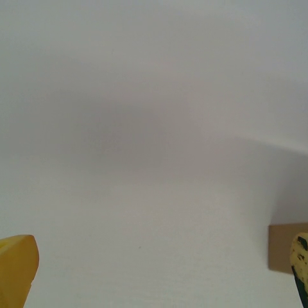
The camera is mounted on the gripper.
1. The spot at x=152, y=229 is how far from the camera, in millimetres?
214 mm
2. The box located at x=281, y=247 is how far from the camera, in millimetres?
233 mm
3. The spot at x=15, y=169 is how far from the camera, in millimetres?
206 mm
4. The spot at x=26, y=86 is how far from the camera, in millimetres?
226 mm
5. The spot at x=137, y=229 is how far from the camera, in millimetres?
212 mm
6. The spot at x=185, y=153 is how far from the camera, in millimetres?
239 mm
